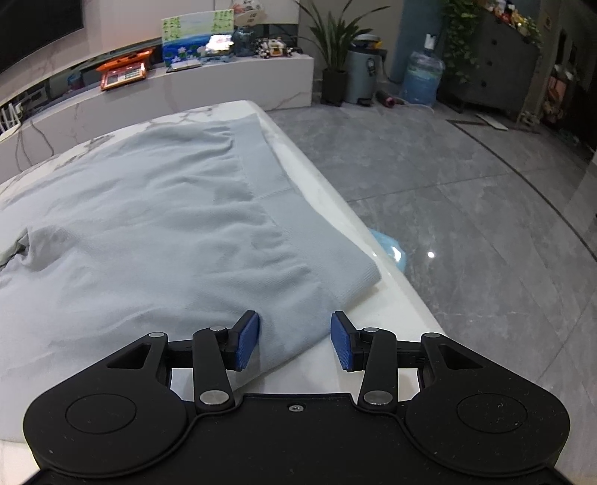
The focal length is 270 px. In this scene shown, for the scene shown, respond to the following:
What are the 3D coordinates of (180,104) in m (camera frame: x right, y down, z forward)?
(-0.567, -0.710, 1.144)

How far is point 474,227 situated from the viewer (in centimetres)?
84.3

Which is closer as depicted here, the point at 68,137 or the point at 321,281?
the point at 321,281

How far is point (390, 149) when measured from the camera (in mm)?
1146

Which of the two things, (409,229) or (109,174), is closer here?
(109,174)

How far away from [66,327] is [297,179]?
0.24 meters

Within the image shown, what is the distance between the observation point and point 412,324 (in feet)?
0.56

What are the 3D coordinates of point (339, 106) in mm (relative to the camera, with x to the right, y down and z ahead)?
(250, -845, 1477)

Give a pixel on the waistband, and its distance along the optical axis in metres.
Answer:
(336,276), 0.192 metres

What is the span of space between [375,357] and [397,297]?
0.12 metres

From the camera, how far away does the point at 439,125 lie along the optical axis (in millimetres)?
1455

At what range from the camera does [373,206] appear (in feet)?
2.88

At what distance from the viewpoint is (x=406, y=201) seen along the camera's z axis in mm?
904

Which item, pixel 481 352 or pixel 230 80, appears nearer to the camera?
pixel 481 352

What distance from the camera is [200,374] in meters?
0.07

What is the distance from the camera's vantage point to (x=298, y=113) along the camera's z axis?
135.4 cm

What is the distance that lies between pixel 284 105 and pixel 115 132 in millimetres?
1196

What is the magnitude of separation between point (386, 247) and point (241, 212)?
1.314ft
